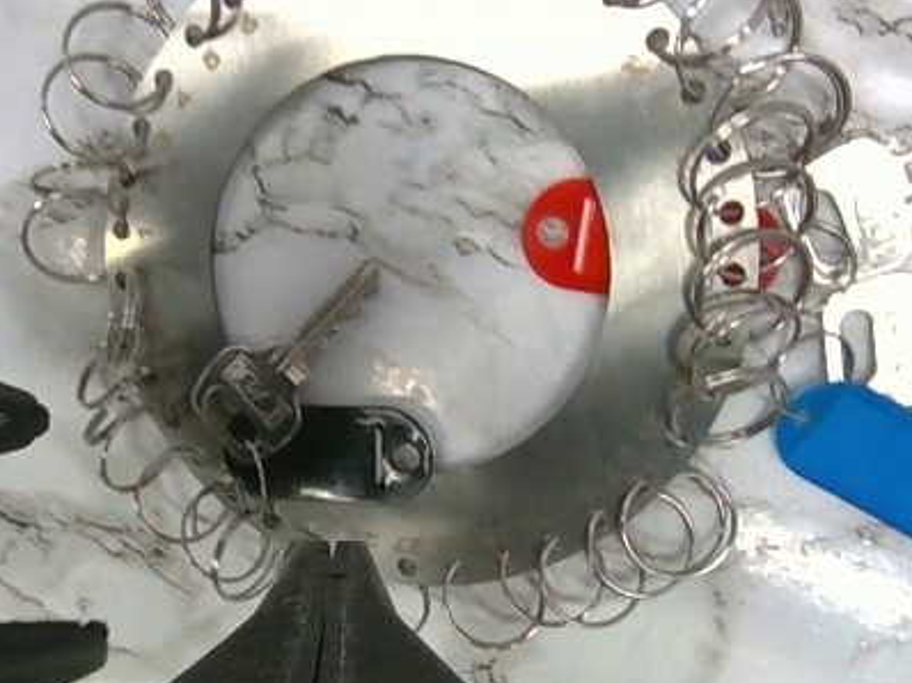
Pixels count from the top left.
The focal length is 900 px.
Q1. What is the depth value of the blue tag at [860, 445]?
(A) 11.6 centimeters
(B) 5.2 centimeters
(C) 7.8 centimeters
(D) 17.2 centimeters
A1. D

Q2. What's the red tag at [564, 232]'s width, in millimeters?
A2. 17 millimeters

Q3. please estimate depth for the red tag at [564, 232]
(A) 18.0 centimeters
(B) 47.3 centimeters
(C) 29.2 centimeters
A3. A

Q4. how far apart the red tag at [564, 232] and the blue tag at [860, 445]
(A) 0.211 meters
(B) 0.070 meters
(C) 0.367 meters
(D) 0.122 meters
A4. B

